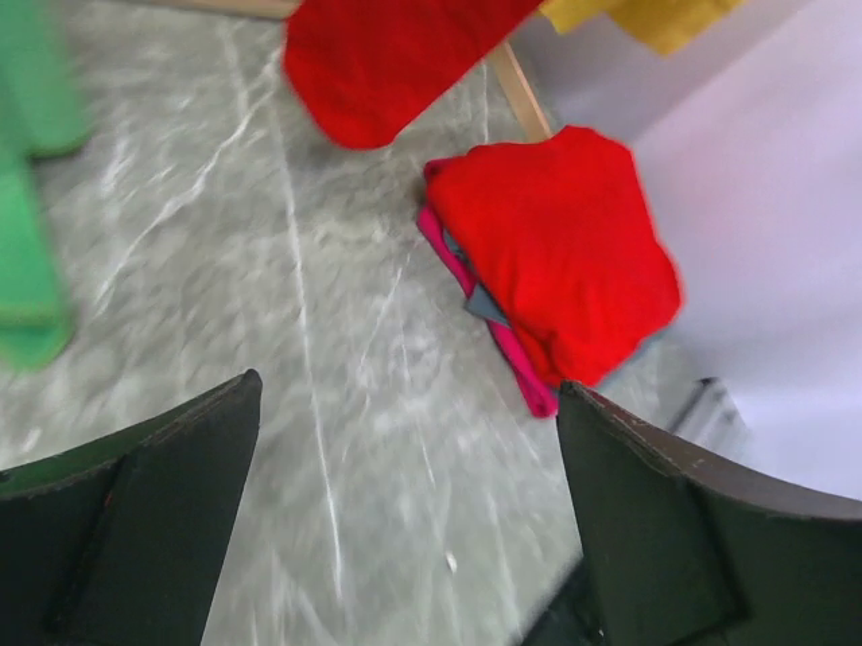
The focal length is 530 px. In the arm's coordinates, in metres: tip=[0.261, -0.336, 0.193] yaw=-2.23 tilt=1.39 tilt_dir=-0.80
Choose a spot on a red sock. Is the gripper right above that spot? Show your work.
Red sock: at (369, 63)
Spot straight below the gripper: (210, 474)
Error right in the picture ≈ 0.001 m
Error up in the picture ≈ 0.184 m
Picture right, in the arm's axes = (cos(yaw), sin(yaw)) = (cos(-2.23), sin(-2.23)) = (-0.612, -0.790)
Picture up, in the arm's axes = (-sin(yaw), cos(yaw)) = (0.790, -0.612)
Move = error right × picture right + error up × picture up = 0.001 × (-0.612, -0.790) + 0.184 × (0.790, -0.612) = (0.145, -0.113) m
Goal = tip + move = (0.261, -0.336) + (0.145, -0.113) = (0.406, -0.449) m
Distance to move = √(0.145² + (-0.113)²) = 0.184 m
Lined up (within 0.02 m)? 0.184 ≥ 0.02, so no
